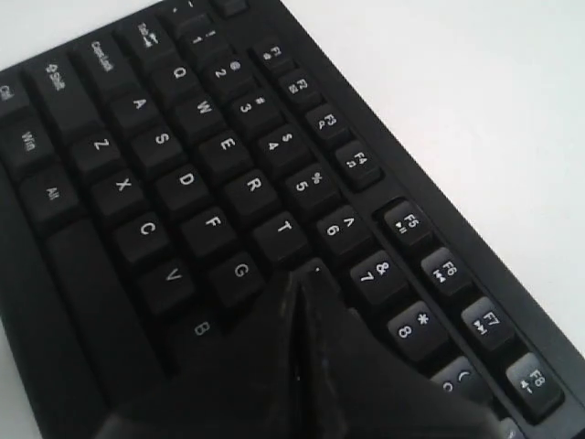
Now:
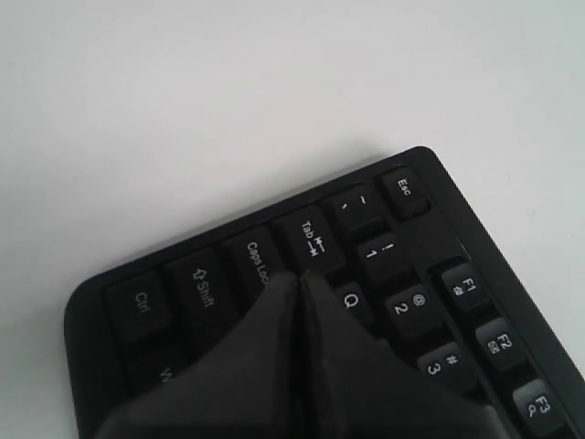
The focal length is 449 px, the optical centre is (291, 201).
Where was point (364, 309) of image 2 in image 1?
[190, 76]
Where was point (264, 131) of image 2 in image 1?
out of view
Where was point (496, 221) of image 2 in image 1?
[321, 27]
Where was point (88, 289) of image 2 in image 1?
out of view
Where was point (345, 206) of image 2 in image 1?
[175, 10]
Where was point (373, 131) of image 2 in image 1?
out of view
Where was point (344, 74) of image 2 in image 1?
out of view
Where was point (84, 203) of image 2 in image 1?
out of view
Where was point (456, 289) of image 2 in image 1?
[266, 54]
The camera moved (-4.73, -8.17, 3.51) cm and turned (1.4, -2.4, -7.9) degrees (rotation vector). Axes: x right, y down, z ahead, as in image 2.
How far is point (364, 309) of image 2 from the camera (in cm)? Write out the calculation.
In image 1: (190, 76)
Lens distortion: small
Without the rotation = (190, 76) rotated by (-1.4, 2.4, 7.9) degrees = (227, 77)
Disparity in y = 77 - 309 = -232 px
Pixels from centre = 77 - 201 = -124 px
Depth = (focal length * move down - pixels from centre * move ahead) / disparity = (449 * (-8.17) - (-124) * 3.51) / (-232) = (-3668.33 - (-435.24)) / (-232) = -3233.09 / (-232) = 13.9 cm
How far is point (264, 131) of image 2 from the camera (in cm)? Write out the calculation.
In image 1: out of view, so can't triangulate
Estimated depth ~ 19.0 cm
